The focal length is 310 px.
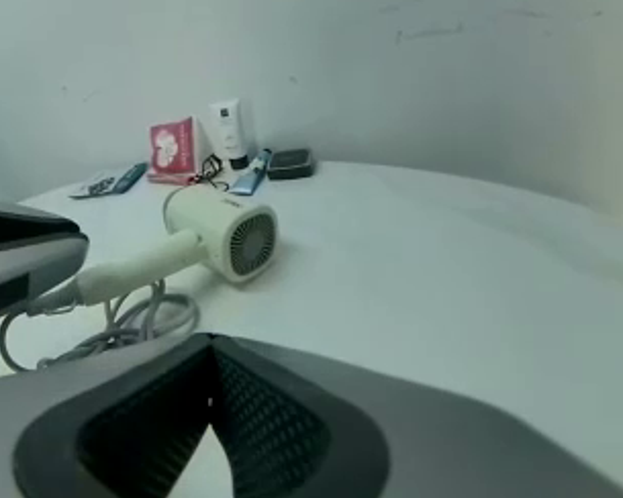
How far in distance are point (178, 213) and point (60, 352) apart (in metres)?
0.176

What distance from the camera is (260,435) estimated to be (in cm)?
8.7

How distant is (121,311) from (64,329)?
2.73 inches

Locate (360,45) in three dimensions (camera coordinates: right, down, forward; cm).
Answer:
(8.1, -26.5, 37.1)

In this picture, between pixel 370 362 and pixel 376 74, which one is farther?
pixel 376 74

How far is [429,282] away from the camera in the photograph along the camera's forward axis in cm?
26.7

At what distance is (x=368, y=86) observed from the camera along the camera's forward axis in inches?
15.93

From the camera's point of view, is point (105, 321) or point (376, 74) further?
point (376, 74)

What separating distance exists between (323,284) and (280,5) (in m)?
0.366

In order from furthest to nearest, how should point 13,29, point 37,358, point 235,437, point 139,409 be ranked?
point 13,29 → point 37,358 → point 235,437 → point 139,409

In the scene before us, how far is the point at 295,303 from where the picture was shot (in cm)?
26.4

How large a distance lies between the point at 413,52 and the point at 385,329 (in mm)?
347

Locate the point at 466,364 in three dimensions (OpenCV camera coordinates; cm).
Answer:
(10.5, 7.7, 20.9)

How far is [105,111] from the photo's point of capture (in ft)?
1.574

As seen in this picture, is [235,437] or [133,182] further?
[133,182]

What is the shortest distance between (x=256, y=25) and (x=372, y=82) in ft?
0.606

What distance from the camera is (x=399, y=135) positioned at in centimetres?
44.4

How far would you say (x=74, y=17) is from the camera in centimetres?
35.4

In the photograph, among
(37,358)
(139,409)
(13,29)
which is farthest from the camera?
(13,29)

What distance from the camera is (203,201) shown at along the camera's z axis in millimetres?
265

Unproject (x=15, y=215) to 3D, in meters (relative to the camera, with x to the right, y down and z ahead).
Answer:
(-0.188, -0.014, 0.138)

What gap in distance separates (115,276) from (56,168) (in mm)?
692

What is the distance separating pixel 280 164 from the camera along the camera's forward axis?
431 mm
